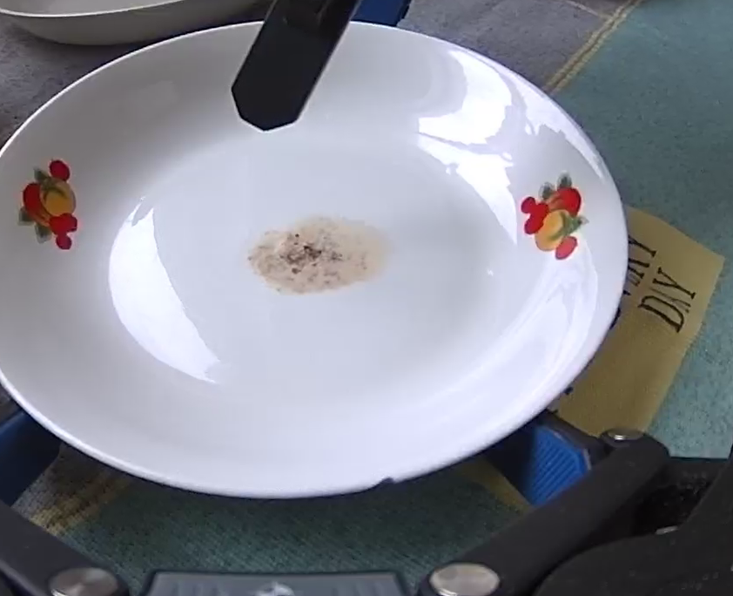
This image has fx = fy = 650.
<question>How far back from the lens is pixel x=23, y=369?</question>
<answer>12.3 cm.</answer>
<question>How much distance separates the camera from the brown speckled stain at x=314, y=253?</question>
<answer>18.2 cm.</answer>
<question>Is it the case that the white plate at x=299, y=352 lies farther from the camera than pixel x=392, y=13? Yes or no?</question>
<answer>No.</answer>
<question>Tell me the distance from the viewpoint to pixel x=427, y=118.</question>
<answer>21.4 cm.</answer>
